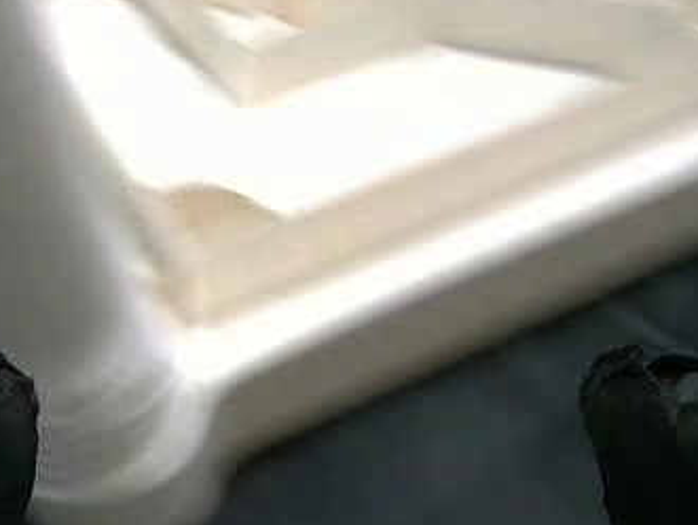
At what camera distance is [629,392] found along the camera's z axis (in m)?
0.094

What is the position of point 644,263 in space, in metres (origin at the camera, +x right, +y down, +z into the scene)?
(0.085, 0.001, 0.261)

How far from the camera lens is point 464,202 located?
246 millimetres

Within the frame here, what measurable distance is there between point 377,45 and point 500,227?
0.138m

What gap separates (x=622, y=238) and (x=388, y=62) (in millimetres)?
134

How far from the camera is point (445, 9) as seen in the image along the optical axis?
13.86 inches

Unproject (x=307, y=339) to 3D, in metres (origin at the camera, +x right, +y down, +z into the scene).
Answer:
(-0.011, 0.019, 0.213)

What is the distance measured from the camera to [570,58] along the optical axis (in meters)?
0.338

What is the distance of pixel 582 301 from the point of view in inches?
10.01

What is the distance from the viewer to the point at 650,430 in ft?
0.290

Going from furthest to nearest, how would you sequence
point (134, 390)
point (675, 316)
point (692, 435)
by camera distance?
point (675, 316), point (134, 390), point (692, 435)

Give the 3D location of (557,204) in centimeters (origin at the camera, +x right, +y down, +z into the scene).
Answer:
(5.7, -1.6, 24.8)

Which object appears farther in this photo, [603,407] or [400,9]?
[400,9]

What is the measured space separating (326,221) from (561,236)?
0.210 feet

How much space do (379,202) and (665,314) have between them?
8.6cm

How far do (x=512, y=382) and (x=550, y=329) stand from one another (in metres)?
0.023

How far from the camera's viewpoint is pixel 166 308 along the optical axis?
220 millimetres

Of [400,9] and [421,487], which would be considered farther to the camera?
[400,9]

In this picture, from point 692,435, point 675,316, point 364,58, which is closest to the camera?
point 692,435

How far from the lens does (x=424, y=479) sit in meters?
0.212

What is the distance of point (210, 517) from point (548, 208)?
4.92 inches

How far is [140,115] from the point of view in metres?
0.320
